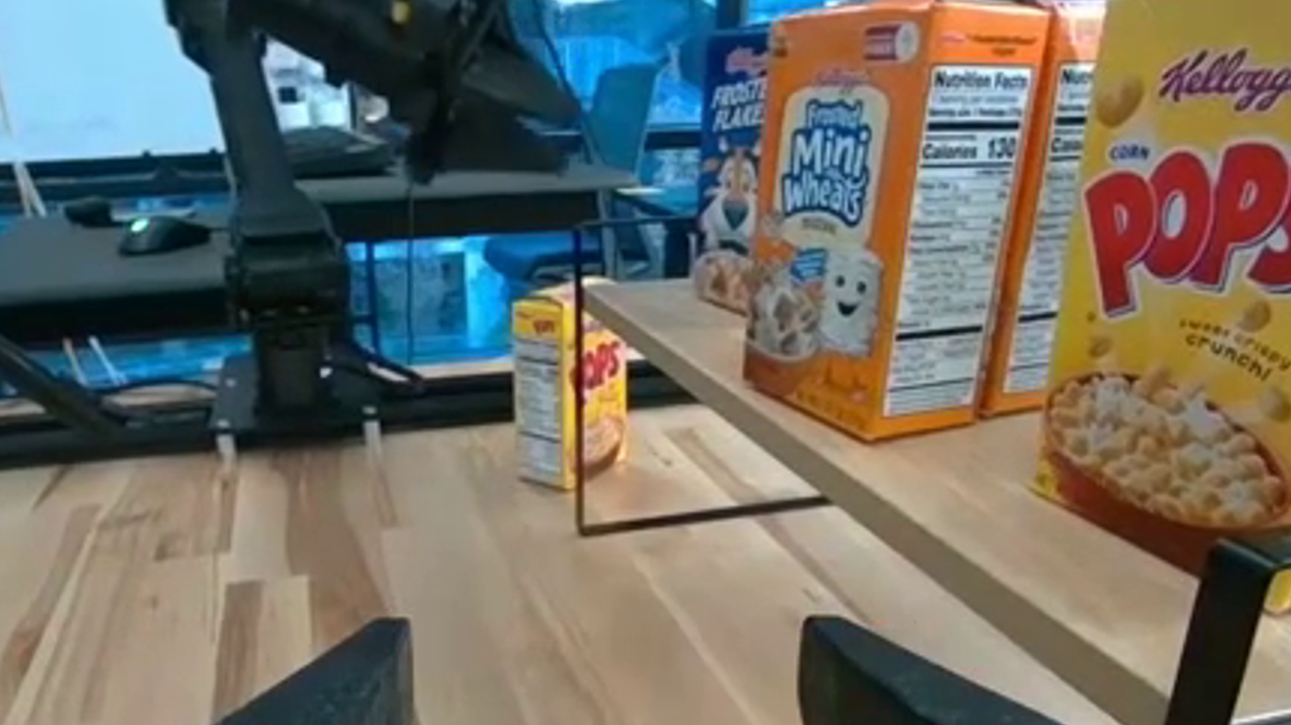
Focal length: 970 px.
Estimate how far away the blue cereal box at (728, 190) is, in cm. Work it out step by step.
Real size ~ 11.9 cm
Edges: (722, 302), (738, 30)
Size in pixels = sqrt((738 - 722)**2 + (302 - 30)**2) = 272 px
Depth = focal length * real size / size in pixels = 970 * 11.9 / 272 = 42.4 cm
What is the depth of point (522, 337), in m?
0.622
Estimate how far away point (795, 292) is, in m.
0.315
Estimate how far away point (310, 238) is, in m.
0.696
